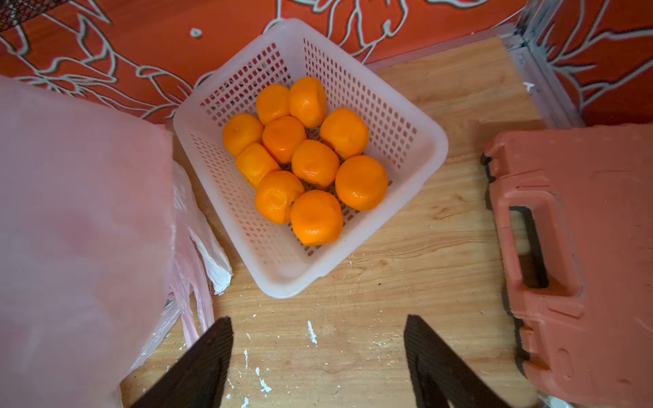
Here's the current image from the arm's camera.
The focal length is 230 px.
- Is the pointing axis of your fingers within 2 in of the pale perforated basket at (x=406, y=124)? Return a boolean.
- False
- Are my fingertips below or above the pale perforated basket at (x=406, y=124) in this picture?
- Below.
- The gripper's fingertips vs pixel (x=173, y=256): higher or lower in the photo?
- Lower.
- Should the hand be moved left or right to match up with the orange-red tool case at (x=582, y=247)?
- Right.
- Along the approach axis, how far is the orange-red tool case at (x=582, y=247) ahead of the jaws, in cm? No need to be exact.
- 13 cm.
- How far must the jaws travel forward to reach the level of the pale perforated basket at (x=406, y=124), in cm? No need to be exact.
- 23 cm.
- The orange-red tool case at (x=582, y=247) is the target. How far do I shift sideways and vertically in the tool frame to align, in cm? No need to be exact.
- Right: 27 cm and down: 6 cm.
